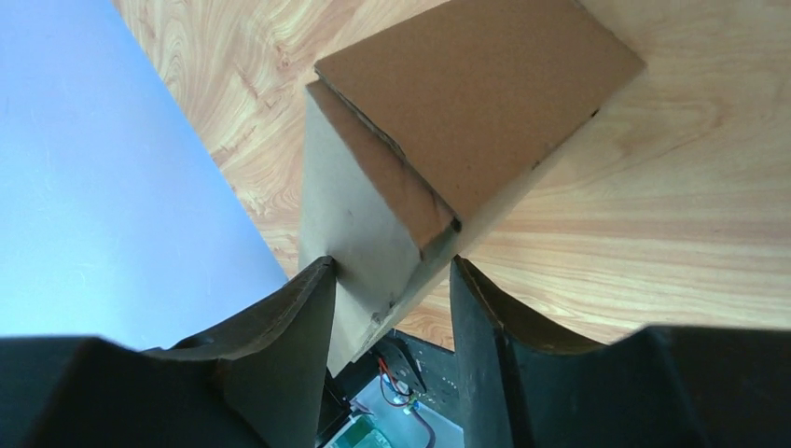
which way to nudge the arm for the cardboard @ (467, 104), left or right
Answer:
right
